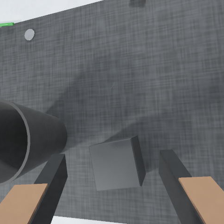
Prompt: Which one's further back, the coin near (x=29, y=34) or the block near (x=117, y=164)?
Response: the coin

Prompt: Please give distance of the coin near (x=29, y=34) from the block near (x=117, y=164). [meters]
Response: 0.26 meters

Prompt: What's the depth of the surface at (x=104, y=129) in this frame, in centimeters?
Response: 24 centimeters

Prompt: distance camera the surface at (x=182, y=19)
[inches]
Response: 9 inches

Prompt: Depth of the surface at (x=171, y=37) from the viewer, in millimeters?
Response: 221 millimeters

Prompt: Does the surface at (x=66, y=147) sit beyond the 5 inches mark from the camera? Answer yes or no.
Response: yes

